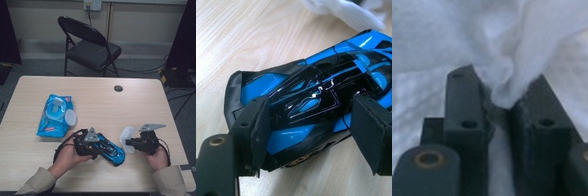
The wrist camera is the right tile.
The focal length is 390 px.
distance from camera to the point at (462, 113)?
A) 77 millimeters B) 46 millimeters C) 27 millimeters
A
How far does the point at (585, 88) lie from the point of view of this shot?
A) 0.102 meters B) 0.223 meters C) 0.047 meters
A
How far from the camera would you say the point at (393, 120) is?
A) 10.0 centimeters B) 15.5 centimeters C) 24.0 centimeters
A
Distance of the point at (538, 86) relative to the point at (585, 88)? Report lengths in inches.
0.7 inches
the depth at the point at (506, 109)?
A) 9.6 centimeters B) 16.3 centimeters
A
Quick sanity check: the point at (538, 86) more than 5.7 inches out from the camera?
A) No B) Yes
A
